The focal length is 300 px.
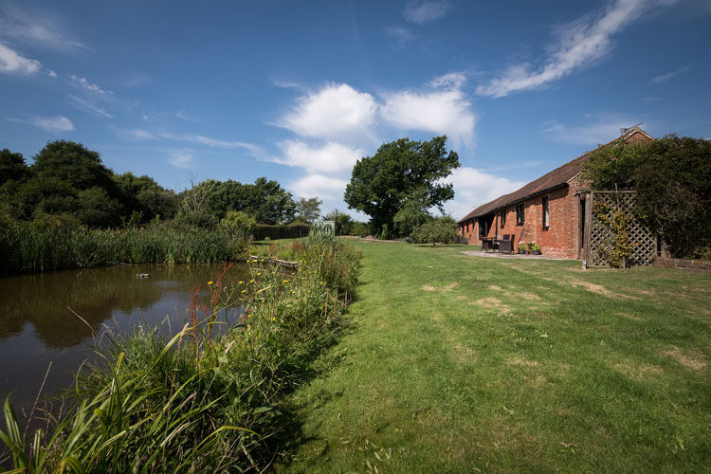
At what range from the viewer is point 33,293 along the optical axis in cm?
801

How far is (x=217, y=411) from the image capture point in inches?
84.6

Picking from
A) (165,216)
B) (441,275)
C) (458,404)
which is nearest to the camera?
(458,404)

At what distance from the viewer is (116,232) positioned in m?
14.9

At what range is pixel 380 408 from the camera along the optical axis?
2541 mm

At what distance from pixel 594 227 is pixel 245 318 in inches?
373

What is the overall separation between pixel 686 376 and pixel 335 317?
3.97 m

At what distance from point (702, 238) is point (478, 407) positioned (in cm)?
978

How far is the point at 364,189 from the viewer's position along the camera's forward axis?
3991 cm

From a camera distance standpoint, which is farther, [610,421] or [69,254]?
[69,254]

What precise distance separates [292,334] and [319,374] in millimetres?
981

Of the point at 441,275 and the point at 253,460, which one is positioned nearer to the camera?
the point at 253,460

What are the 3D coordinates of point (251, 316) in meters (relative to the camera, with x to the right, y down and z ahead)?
(-1.32, 1.01, 3.81)

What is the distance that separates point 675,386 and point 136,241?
1757 centimetres

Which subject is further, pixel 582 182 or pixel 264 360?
pixel 582 182

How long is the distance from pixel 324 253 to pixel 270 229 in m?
30.8

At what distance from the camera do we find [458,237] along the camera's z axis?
25.9 m

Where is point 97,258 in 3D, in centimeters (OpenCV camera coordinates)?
(-1107, 91, 1283)

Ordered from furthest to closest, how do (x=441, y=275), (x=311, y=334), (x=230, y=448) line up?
(x=441, y=275) > (x=311, y=334) > (x=230, y=448)

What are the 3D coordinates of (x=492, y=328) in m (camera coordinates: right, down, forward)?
(1.75, 1.17, 3.83)

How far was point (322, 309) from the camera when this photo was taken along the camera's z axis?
16.3ft

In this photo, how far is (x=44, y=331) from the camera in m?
5.28

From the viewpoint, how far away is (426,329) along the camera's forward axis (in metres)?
4.05
